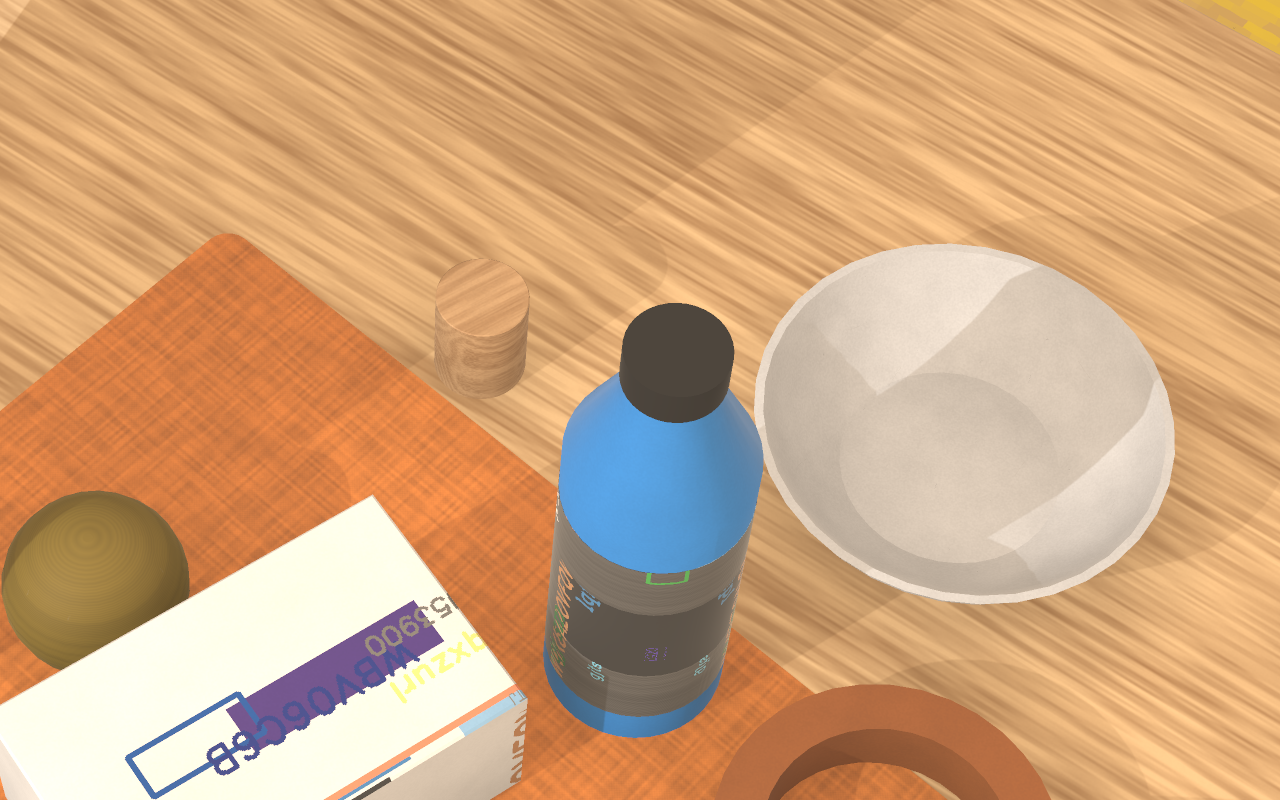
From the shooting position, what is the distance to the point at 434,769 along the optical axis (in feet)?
2.813

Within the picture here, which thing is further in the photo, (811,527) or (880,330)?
(880,330)

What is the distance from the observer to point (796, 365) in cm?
97.1

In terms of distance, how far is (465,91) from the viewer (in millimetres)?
1051

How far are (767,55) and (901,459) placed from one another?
176 mm

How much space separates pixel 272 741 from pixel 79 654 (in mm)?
76

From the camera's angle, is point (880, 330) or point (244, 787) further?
point (880, 330)

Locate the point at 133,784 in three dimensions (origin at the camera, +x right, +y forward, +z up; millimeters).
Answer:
(-144, 837, -109)

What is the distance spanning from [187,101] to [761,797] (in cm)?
33.6

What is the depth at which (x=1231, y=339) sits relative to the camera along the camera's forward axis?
1017 mm

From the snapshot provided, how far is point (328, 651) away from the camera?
86.4 cm

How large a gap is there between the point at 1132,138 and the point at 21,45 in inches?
15.68

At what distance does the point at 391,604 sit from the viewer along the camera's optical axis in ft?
2.865

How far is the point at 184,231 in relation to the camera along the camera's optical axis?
101.0 cm

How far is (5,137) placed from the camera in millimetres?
1026

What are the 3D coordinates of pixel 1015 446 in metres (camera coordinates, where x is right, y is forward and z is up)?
(0.125, 0.983, -0.015)
